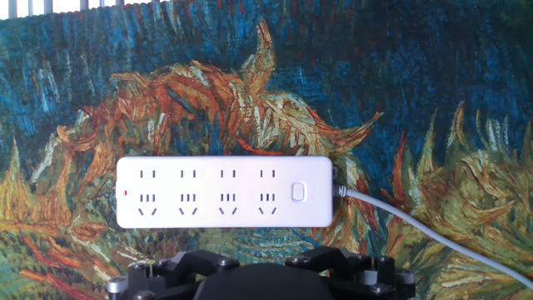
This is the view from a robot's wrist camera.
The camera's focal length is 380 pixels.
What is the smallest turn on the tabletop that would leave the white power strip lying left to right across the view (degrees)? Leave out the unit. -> 0
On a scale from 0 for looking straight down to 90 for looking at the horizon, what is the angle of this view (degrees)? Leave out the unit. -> 1
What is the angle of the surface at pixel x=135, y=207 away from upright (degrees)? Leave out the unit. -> 88
